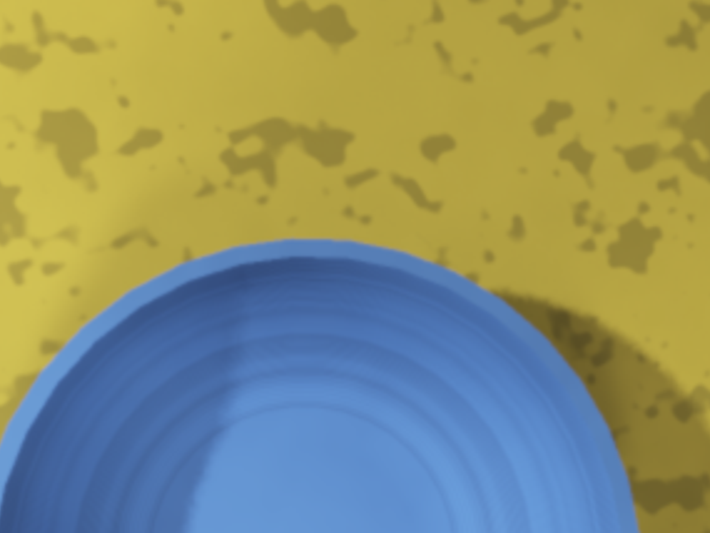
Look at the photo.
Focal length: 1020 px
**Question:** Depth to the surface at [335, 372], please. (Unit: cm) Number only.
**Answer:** 18.5

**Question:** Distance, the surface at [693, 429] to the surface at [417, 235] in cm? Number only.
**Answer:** 6.7

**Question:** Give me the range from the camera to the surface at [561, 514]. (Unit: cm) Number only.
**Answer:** 17.5

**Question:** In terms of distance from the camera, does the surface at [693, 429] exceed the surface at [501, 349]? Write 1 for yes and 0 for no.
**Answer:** 1

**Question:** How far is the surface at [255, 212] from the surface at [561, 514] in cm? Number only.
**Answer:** 8.0

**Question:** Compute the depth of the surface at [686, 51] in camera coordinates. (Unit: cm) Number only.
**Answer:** 21.9

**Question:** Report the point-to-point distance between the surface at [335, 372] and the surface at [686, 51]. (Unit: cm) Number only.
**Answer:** 10.2

